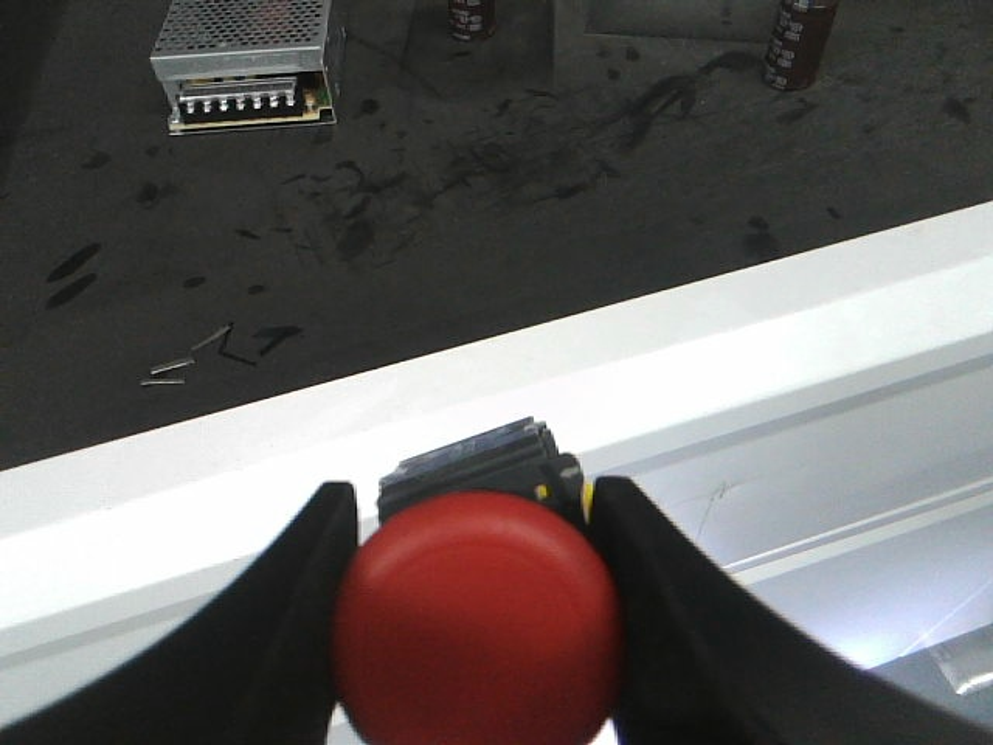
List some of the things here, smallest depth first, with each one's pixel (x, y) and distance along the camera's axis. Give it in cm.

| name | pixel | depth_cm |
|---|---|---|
| dark red can | [798, 42] | 41.7 |
| metal power supply | [219, 64] | 42.7 |

